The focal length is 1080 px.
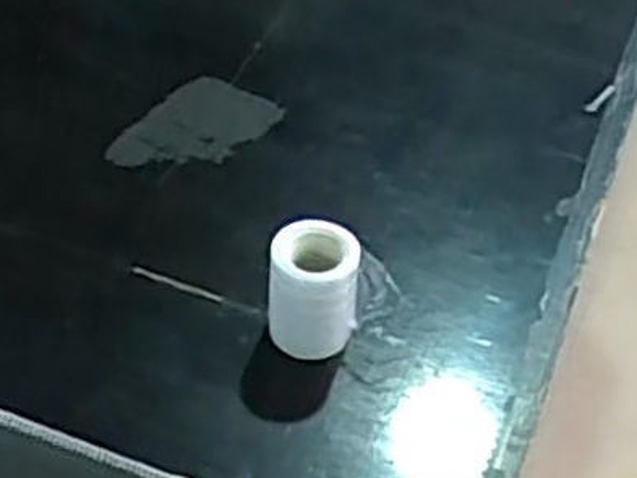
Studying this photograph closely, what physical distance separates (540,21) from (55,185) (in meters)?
0.475

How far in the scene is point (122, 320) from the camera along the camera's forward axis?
676 millimetres

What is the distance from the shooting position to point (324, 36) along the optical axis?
955 mm

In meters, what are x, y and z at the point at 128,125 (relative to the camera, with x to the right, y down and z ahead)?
(-0.145, -0.086, 0.829)

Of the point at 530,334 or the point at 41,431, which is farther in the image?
the point at 530,334

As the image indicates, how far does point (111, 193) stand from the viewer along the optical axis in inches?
29.39

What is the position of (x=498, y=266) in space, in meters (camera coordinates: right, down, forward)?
(0.120, 0.019, 0.725)

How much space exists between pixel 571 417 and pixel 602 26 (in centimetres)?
107.9

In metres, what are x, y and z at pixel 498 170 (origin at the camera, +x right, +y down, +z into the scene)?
(0.134, -0.051, 0.813)

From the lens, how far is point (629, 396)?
6.492 ft

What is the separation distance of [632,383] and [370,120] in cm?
131.0

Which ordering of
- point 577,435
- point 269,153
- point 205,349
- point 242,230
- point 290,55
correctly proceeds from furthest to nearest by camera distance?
point 577,435, point 290,55, point 269,153, point 242,230, point 205,349

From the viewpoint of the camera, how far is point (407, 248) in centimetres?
73.3

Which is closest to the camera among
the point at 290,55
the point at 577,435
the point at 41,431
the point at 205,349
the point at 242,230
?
the point at 41,431

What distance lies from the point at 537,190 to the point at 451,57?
0.176 meters

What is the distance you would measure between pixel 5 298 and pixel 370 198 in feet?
0.860

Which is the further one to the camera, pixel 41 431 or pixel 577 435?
pixel 577 435

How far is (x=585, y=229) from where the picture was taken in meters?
0.752

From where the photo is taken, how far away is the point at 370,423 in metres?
0.614

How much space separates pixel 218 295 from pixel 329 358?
8.5 centimetres

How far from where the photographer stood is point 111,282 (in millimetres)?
692

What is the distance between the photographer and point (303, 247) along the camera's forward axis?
635 mm

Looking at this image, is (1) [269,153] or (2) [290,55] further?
(2) [290,55]
